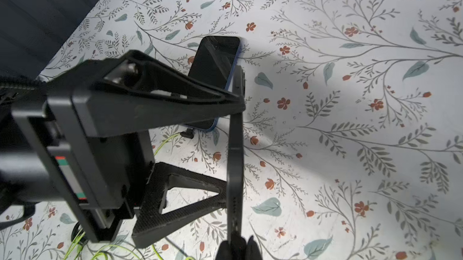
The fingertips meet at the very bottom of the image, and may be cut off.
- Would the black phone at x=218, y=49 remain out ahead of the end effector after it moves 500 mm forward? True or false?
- false
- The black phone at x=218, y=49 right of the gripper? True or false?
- false
